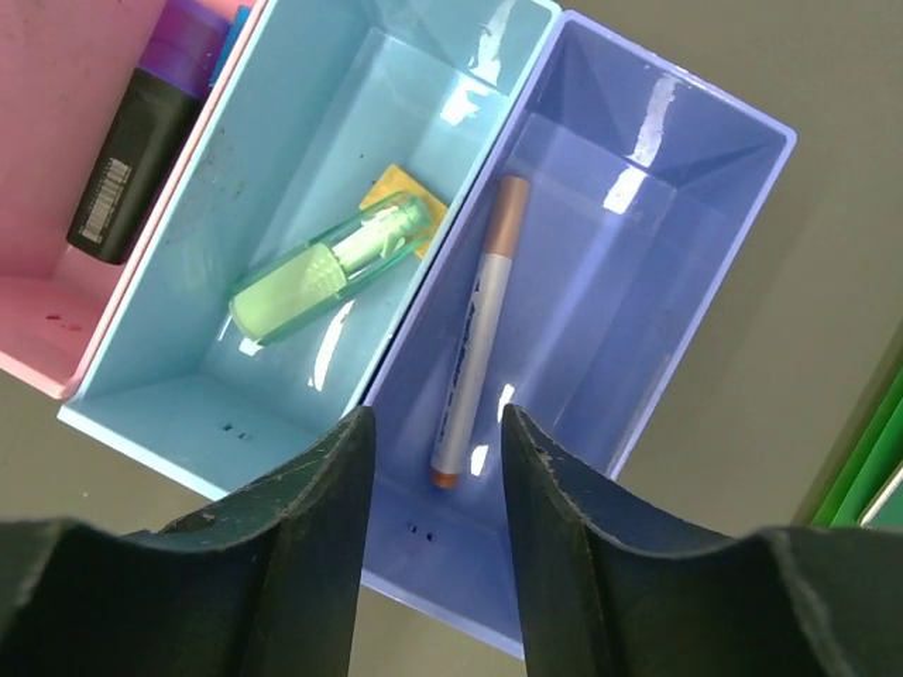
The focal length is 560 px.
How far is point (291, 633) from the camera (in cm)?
6.9
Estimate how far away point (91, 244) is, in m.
0.215
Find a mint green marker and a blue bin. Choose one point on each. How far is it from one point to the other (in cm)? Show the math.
Mint green marker: pixel (318, 274), depth ≈ 20.3 cm
Blue bin: pixel (651, 168), depth ≈ 21.4 cm
Gap across the image ≈ 13.4 cm
Depth gap = 21.4 - 20.3 = 1.1 cm
Straight-line distance = sqrt(gap across the image^2 + depth gap^2) = sqrt(13.4^2 + 1.1^2) = 13.4 cm
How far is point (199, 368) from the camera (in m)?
0.223
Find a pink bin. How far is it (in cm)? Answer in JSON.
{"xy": [71, 55], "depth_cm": 18.6}
